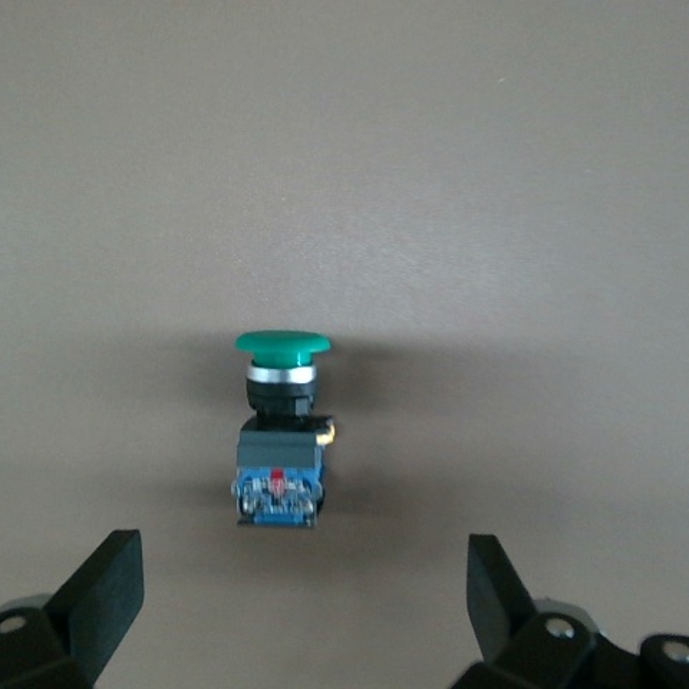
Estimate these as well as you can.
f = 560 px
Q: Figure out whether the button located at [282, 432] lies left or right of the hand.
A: From what I can see, left.
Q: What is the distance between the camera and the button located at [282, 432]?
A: Roughly 0.220 metres from the viewpoint.
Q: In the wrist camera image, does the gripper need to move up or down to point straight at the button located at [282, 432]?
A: Direction: up.
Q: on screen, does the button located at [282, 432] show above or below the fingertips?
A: In the picture, the button located at [282, 432] is above the fingertips.
